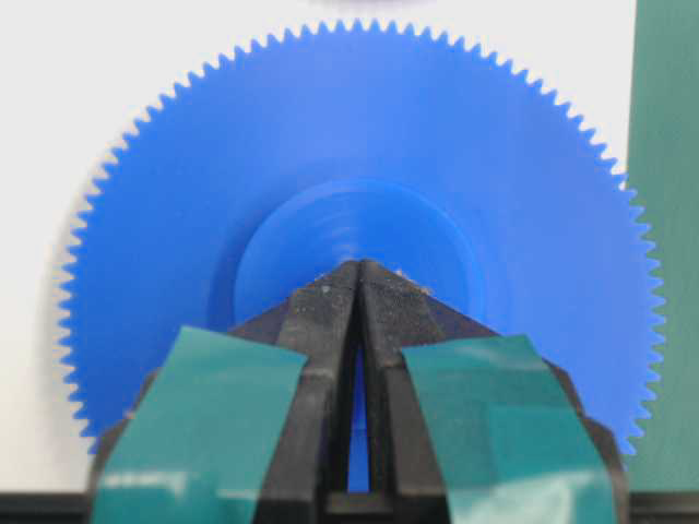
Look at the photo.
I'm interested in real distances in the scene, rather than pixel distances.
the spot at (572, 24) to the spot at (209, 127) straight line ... 84 mm.
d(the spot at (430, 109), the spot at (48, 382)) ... 105 mm.
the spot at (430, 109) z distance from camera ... 161 mm.
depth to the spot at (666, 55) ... 152 mm.
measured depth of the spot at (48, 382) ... 152 mm.
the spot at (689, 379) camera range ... 149 mm.
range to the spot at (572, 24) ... 153 mm.
